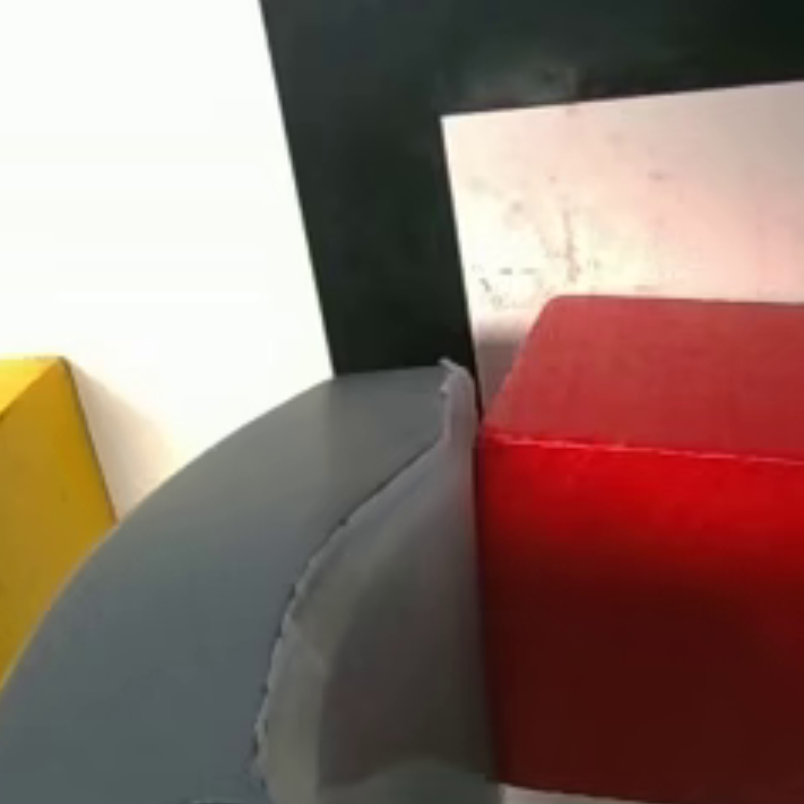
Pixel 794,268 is 0.000 meters above the work surface.
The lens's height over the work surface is 0.146 meters.
